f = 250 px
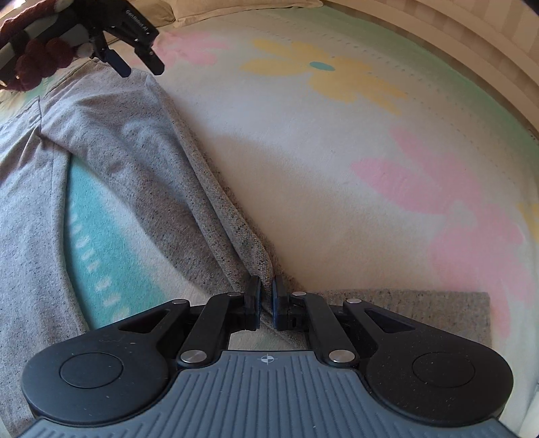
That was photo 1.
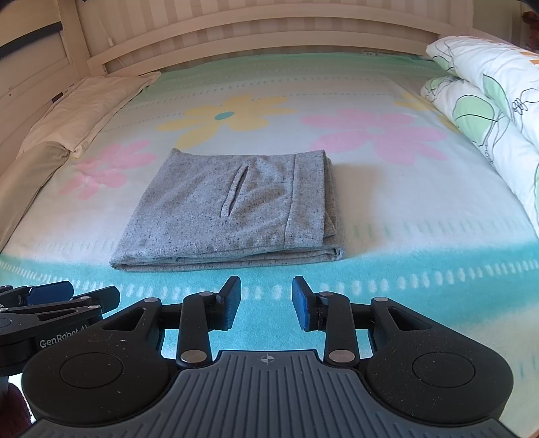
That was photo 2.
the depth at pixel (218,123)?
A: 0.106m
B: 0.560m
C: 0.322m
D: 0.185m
B
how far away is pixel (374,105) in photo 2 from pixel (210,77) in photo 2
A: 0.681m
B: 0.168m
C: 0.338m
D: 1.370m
A
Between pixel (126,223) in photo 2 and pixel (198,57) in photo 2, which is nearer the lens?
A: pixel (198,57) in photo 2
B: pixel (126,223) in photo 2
B
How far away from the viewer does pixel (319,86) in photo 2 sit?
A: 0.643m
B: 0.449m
A
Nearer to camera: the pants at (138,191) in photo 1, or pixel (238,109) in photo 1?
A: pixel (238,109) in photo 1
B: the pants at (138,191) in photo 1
B
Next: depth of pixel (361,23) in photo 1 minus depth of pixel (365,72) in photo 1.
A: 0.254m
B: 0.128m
A
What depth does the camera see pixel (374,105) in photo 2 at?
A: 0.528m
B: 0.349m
A
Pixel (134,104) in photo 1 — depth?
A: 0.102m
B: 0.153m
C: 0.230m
C
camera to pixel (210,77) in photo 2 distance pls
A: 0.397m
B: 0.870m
B
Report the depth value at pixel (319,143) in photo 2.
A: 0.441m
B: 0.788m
A
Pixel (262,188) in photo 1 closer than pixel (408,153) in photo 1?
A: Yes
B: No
A
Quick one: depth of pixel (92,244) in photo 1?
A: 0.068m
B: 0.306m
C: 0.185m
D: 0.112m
C
